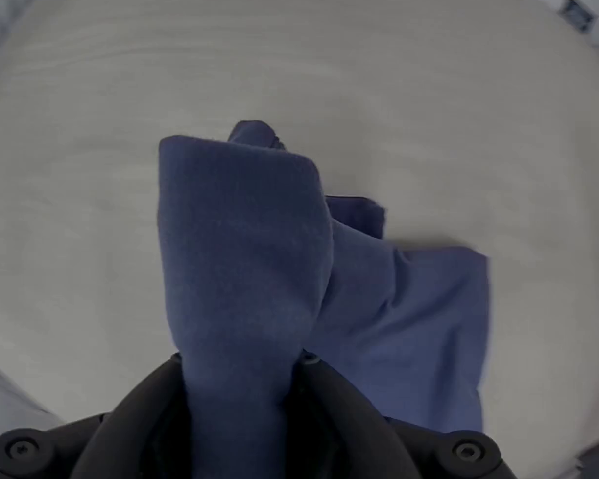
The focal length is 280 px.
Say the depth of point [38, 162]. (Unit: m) It's about 0.197 metres away.
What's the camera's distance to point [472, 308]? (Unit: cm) Maybe 18.8 centimetres.
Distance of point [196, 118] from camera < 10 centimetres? No.
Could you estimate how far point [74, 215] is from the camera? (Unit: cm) Approximately 18.8 centimetres.
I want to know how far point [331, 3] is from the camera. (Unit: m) 0.268 metres, roughly.
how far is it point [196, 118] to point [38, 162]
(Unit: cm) Best guess: 19.0 centimetres.
